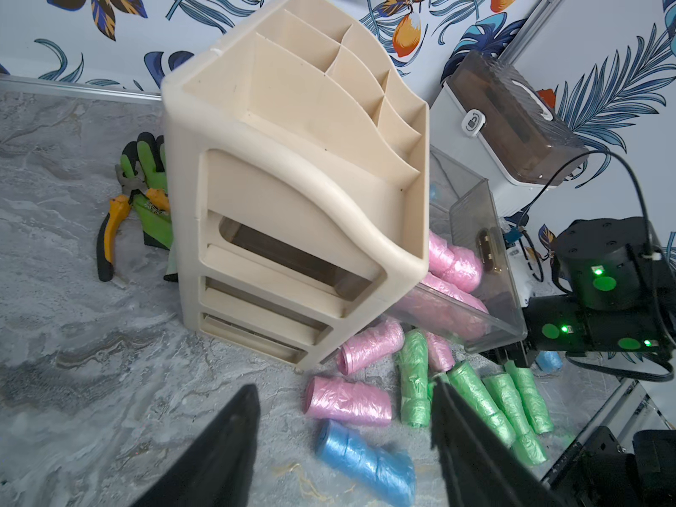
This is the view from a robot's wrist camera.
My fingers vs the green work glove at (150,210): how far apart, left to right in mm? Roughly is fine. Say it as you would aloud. left two hundred fifty-eight millimetres
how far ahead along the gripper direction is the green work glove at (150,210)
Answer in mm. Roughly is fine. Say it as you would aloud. two hundred eighty-four millimetres
